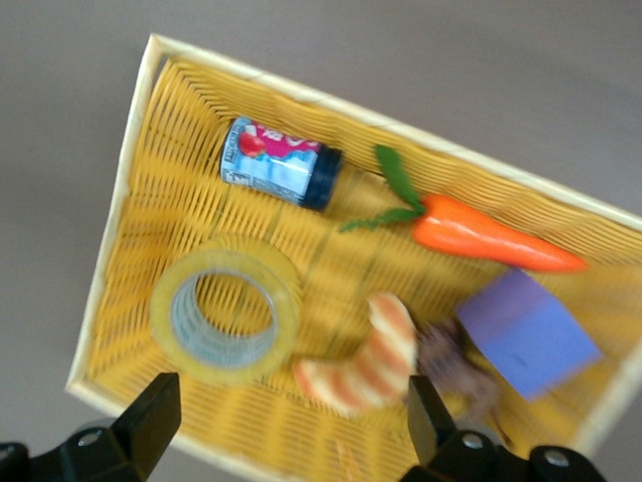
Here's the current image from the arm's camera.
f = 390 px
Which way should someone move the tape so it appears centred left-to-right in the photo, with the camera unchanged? right
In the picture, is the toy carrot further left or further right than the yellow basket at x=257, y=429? right
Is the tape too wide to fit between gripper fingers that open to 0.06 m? Yes.
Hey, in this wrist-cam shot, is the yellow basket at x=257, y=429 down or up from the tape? down
